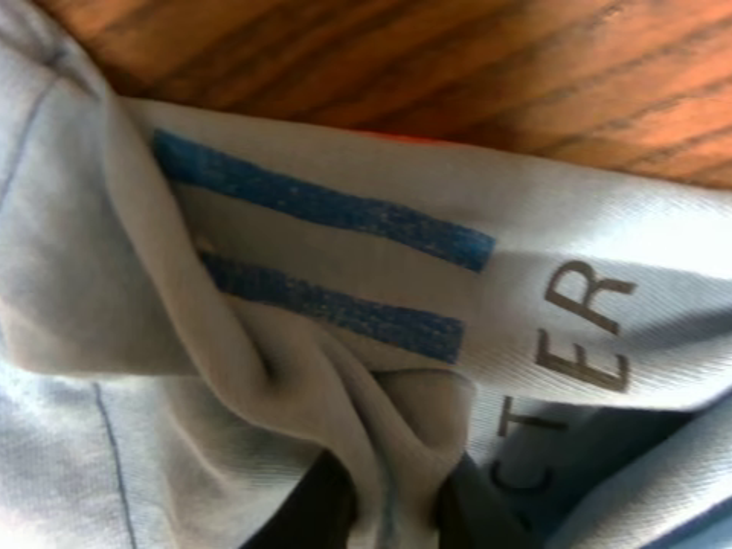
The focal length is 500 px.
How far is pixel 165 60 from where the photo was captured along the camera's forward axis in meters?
0.08

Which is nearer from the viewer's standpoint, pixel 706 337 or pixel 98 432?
pixel 706 337

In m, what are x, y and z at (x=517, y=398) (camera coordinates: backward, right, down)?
(-0.086, 0.027, 0.022)

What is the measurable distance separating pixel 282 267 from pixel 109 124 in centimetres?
3.4

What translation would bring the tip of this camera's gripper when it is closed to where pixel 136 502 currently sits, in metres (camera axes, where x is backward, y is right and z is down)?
(-0.011, -0.053, 0.014)

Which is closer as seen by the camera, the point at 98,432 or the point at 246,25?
the point at 246,25

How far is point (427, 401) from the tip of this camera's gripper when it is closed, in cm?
1.8

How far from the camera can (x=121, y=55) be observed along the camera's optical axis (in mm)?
78

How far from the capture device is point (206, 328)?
3.19 inches

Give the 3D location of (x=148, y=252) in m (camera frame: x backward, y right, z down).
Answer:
(-0.080, -0.034, -0.003)

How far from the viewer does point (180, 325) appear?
81 millimetres

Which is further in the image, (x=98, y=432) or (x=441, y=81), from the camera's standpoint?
(x=98, y=432)

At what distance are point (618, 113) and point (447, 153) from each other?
0.087ft

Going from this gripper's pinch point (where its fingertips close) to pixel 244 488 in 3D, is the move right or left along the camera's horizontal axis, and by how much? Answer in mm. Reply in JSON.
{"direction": "left", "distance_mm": 28}

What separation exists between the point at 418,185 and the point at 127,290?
52 mm

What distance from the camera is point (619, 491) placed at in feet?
0.26

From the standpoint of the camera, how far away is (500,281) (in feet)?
0.26

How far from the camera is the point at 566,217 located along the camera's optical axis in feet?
0.24

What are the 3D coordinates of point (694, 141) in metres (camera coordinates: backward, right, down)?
(-0.072, 0.050, -0.020)

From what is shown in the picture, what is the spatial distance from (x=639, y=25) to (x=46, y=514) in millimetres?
142

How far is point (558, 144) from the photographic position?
7.5 centimetres

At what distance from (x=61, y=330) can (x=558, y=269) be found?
84 mm

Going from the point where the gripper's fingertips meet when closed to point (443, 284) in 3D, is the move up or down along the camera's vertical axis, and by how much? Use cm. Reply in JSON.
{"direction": "up", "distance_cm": 3.2}

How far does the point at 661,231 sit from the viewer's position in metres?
0.07

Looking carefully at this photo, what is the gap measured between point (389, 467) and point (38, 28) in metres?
0.09
